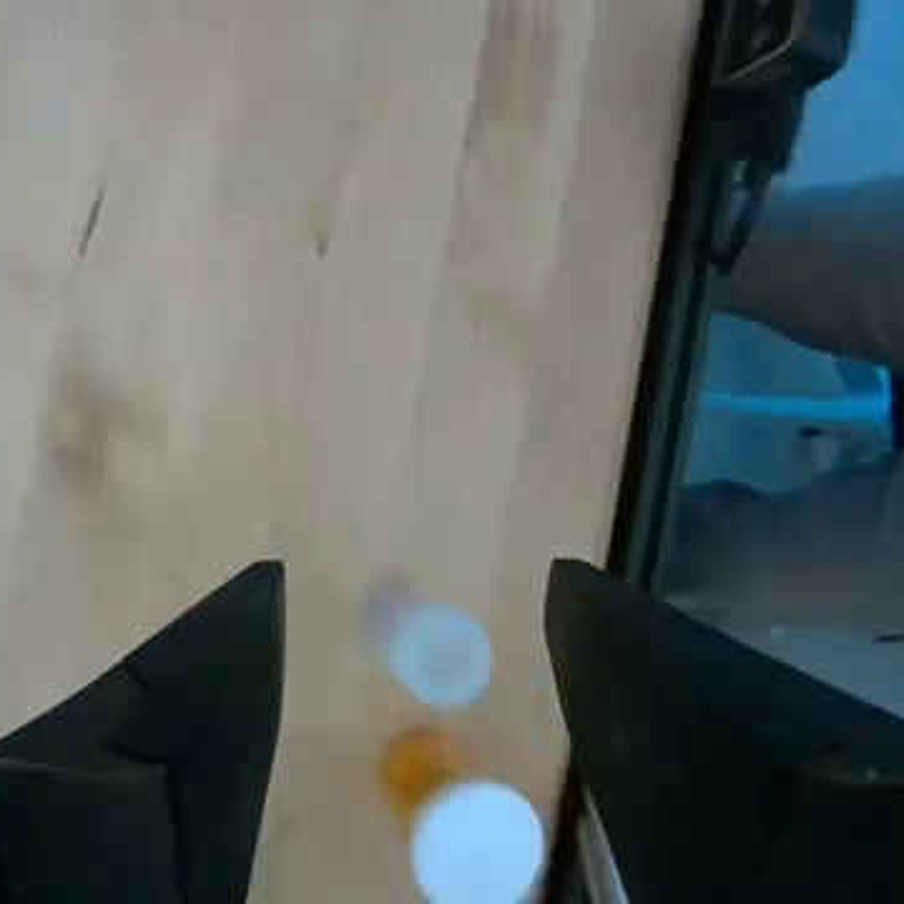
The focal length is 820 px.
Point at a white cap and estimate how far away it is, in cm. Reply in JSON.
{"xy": [475, 829], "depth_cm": 26.4}
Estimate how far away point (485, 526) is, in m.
0.34
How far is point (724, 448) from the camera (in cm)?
119.3
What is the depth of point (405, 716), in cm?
33.0
